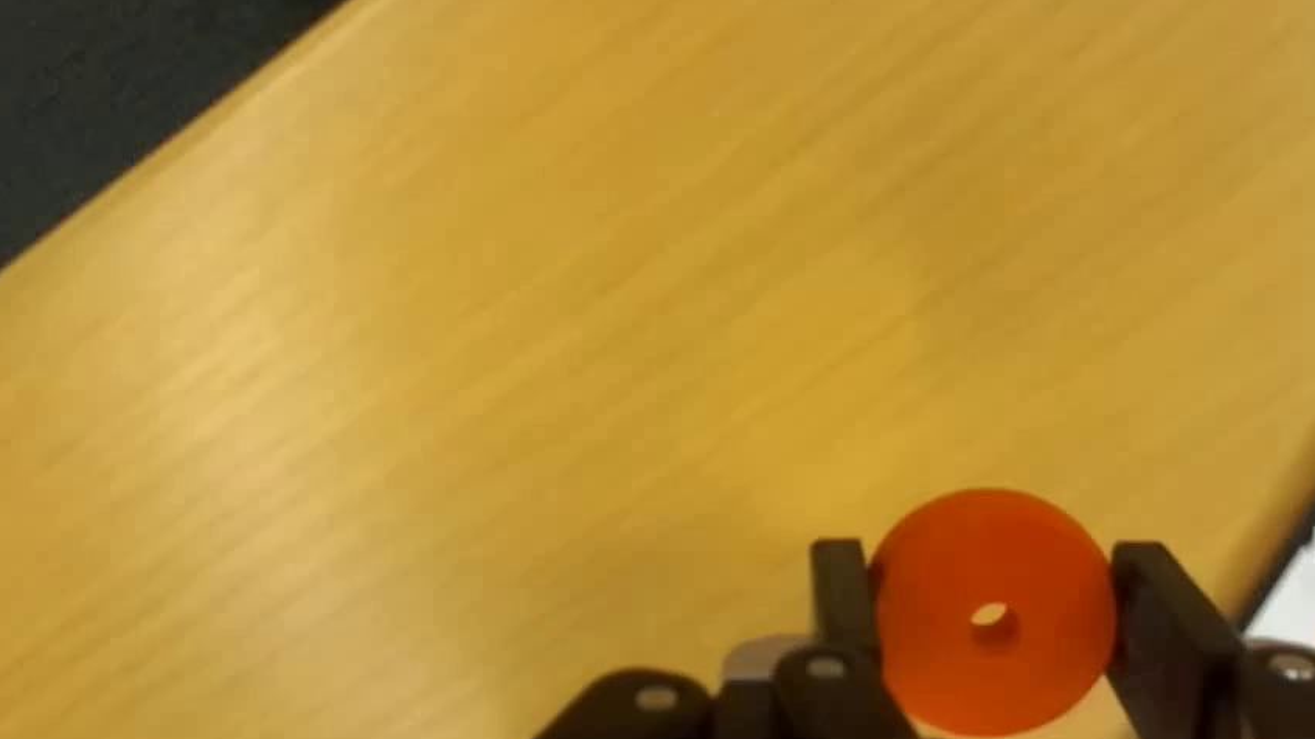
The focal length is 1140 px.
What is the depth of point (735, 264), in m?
0.217
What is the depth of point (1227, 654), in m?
0.132
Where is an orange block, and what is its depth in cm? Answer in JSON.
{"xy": [991, 553], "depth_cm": 16.4}
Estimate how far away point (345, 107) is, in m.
0.204
